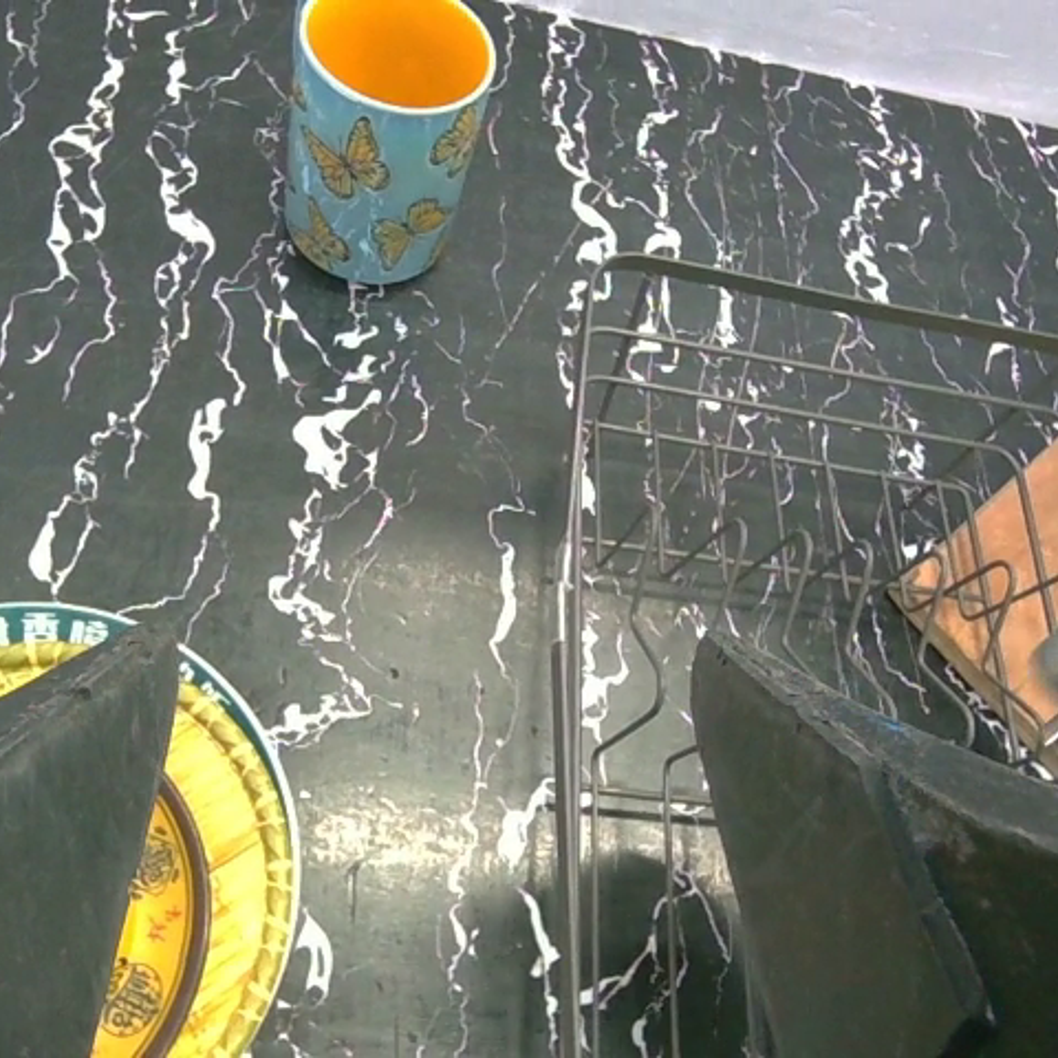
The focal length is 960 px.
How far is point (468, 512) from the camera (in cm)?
44.3
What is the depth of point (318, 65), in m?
0.39
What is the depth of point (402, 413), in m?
0.46
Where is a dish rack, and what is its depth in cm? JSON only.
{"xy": [783, 468], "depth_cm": 49.1}
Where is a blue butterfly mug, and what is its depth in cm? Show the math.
Position in the image: (395, 56)
Edges: (290, 136), (475, 145)
Size in the image = √((475 - 290)² + (145 - 136)²) = 185 px
Physical size ≈ 8.2 cm
Distance from the camera = focal length × physical size / size in the image = 960 × 8.2 / 185 = 42.6 cm
